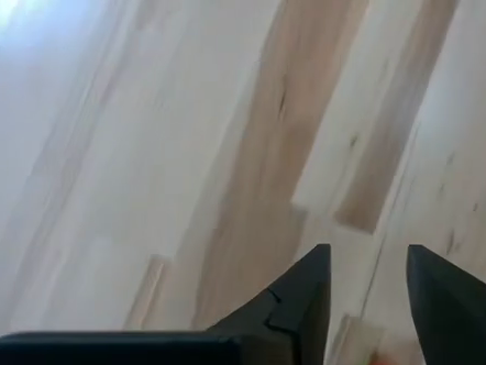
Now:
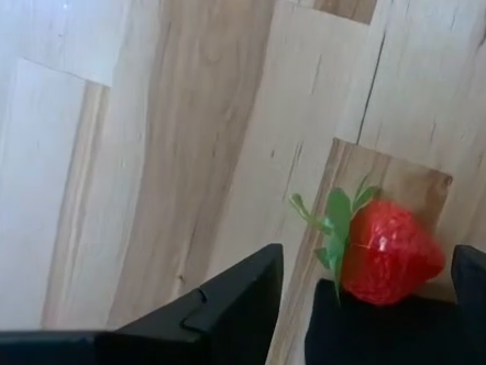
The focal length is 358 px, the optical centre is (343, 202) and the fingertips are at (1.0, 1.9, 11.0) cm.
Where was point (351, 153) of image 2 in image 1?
[356, 325]
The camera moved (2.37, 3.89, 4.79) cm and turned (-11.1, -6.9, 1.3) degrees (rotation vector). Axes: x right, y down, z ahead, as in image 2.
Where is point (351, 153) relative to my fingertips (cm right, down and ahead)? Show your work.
Same point in image 1: (356, 325)
Lens distortion: small
With the camera's turn undone = (356, 325) rotated by (11.1, 6.9, -1.3) degrees = (400, 252)
Disparity in y = 252 - 153 = 99 px
Pixels from centre = 252 - 202 = 50 px
Depth = (focal length * move down - pixels from centre * move ahead) / disparity = (358 * 3.89 - 50 * 4.79) / 99 = (1392.62 - 239.5) / 99 = 1153.12 / 99 = 11.6 cm
Right of the camera = (x - centre x) * depth / focal length = (351 - 343) * 11.6 / 358 = 0.3 cm
Down from the camera = (y - centre y) * depth / focal length = (153 - 202) * 11.6 / 358 = -1.6 cm
From the fingertips = (right, down, depth) - fingertips = (0.3, -1.6, 11.6) - (1.0, 1.9, 11.0) = (-0.7, -3.5, 0.6) cm
Would closing now pinch that exact spot? no
